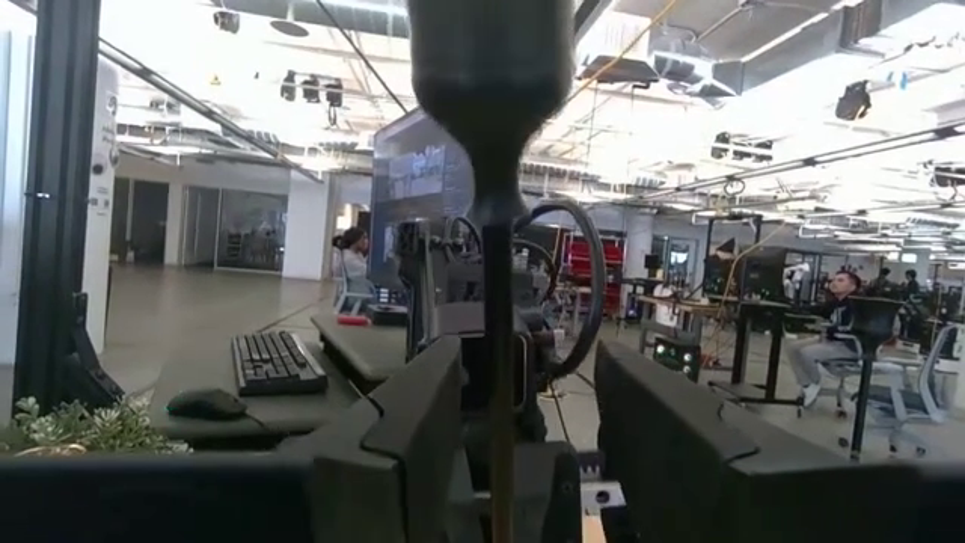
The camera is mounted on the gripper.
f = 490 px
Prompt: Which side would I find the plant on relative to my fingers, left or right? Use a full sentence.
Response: To reach the plant, the hand has to go left.

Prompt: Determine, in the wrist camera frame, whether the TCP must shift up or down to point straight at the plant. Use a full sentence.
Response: For pointing at the plant, the required shift in the wrist image is down.

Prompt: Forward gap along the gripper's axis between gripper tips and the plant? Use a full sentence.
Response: For the fingertips to be even with the plant, the arm must advance 8.4 inches.

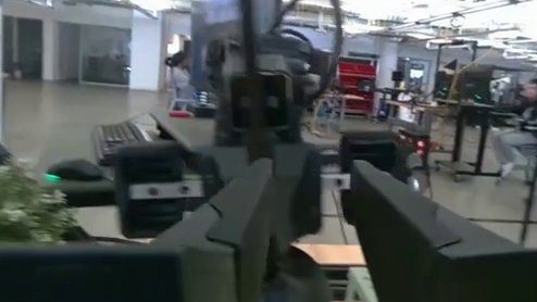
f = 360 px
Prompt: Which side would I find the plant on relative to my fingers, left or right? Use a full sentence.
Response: To reach the plant, the hand has to go left.

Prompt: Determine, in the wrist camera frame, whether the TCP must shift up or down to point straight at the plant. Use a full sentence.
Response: For pointing at the plant, the required shift in the wrist image is down.

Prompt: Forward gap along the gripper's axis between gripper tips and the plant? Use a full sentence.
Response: For the fingertips to be even with the plant, the arm must advance 8.6 inches.

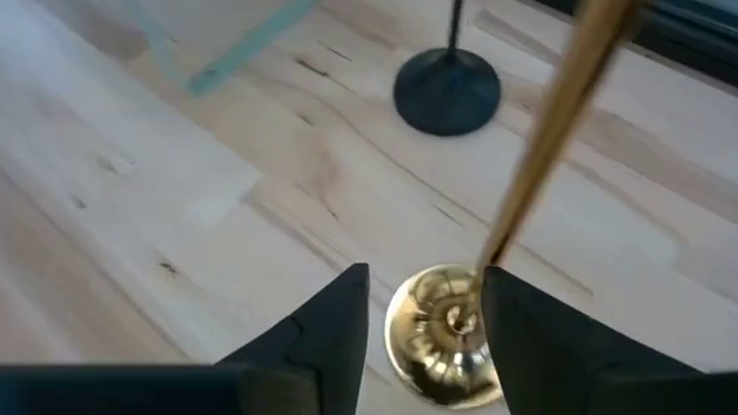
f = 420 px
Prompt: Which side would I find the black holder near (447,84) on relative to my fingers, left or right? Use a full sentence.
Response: To reach the black holder near (447,84), the hand has to go right.

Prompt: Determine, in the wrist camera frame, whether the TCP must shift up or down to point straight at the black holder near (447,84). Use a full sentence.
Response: For pointing at the black holder near (447,84), the required shift in the wrist image is up.

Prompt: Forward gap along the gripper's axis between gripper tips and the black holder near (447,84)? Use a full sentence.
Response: For the fingertips to be even with the black holder near (447,84), the arm must advance 6.8 inches.

